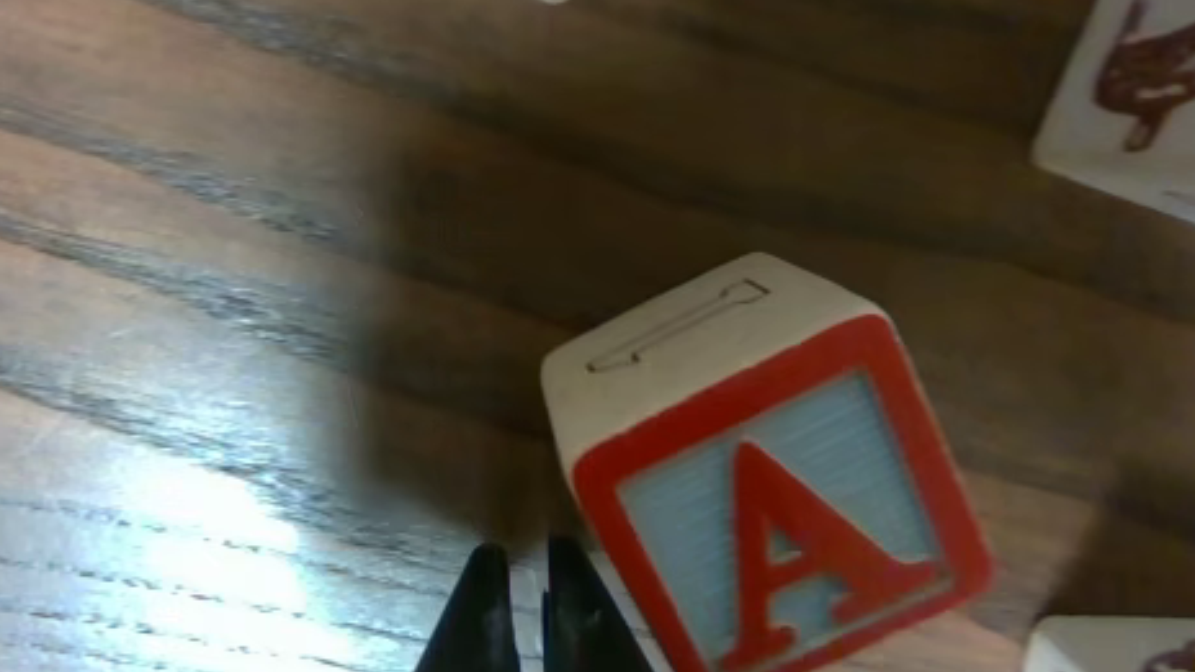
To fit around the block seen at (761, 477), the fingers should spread 2.9 cm.
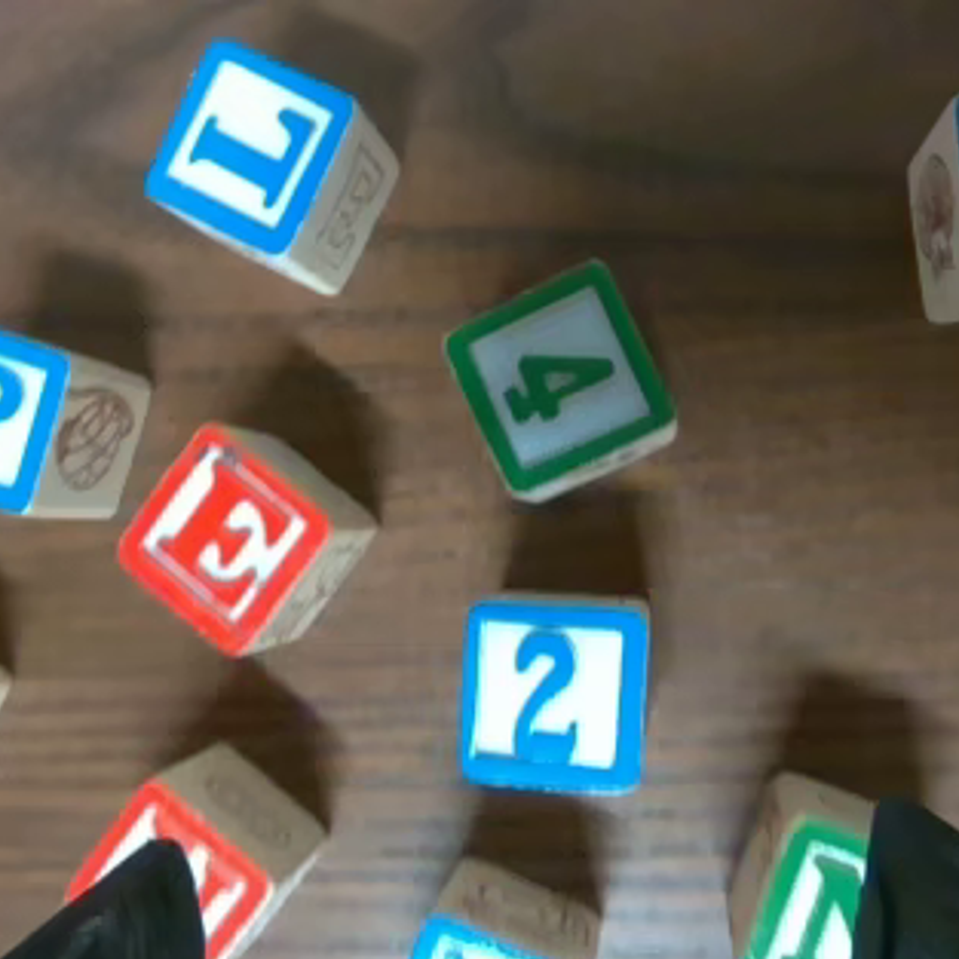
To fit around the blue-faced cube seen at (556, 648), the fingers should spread 2.9 cm.
